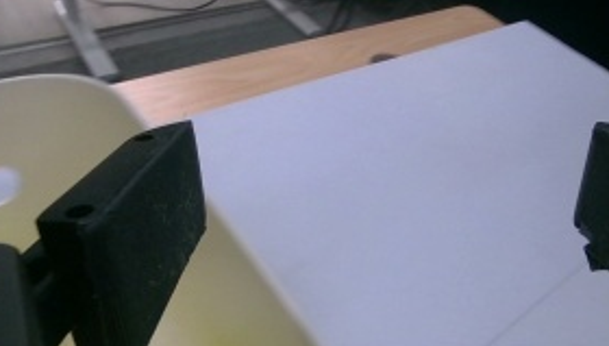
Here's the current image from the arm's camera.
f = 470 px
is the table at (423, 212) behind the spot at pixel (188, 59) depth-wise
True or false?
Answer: False
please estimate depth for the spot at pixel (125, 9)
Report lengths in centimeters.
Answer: 196 cm
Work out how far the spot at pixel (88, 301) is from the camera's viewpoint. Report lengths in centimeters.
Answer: 7 cm
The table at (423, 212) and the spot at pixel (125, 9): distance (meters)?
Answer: 1.90 m
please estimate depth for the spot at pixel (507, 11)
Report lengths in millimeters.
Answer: 1495 mm
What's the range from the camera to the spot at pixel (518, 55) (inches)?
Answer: 24 in
